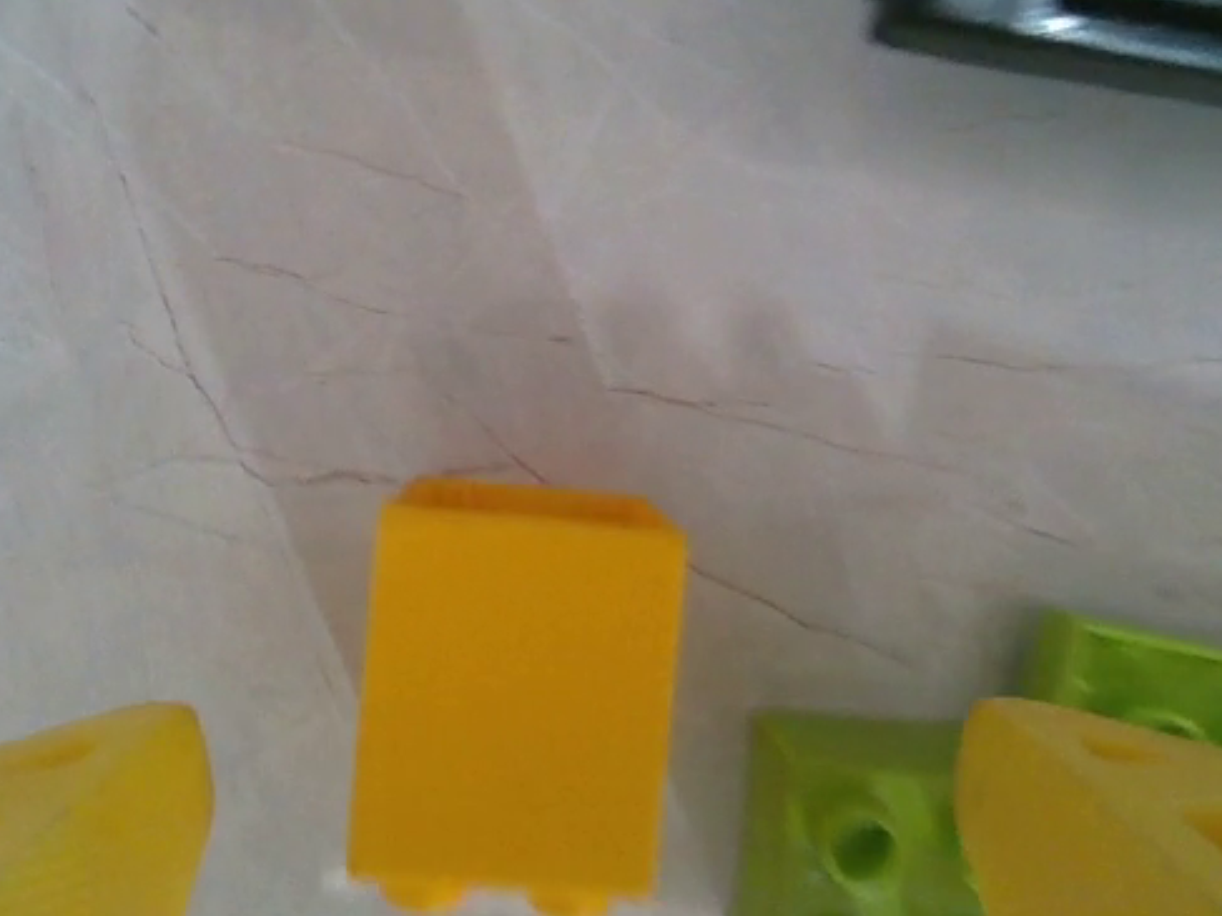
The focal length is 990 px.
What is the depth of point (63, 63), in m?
0.127
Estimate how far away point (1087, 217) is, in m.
0.135
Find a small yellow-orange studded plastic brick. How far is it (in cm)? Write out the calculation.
Pixel: (523, 603)
Edge pixels: (365, 689), (667, 718)
Apparent size = √((667 - 365)² + (718 - 689)²) = 303 px
Physical size ≈ 3.0 cm
Distance = focal length × physical size / apparent size = 990 × 3.0 / 303 = 9.8 cm
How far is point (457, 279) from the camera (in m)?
0.130
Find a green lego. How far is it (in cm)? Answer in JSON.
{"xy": [851, 869], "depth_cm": 11.3}
